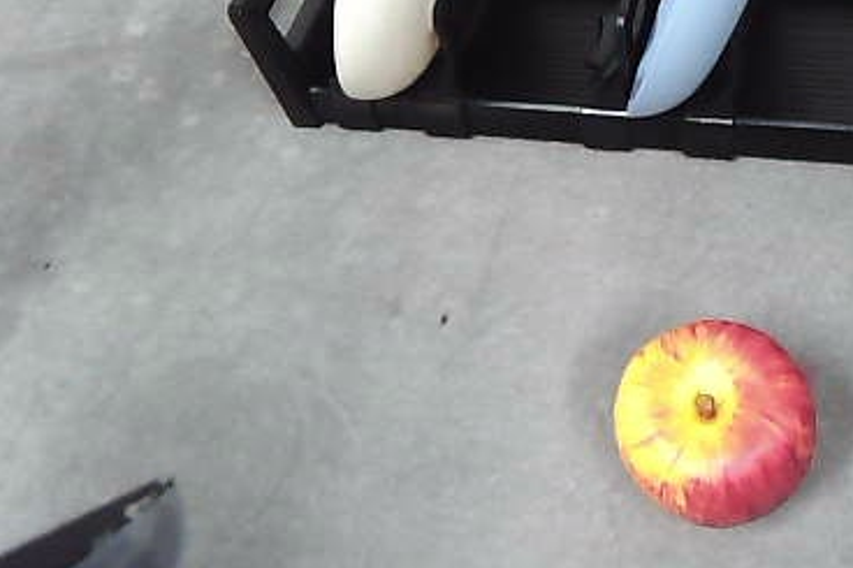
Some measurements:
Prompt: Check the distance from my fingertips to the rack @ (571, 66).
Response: 42.4 centimetres

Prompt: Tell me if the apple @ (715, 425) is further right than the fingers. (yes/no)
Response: yes

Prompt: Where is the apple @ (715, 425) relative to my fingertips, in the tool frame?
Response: right by 5.2 centimetres, then down by 9.4 centimetres, then forward by 20.2 centimetres

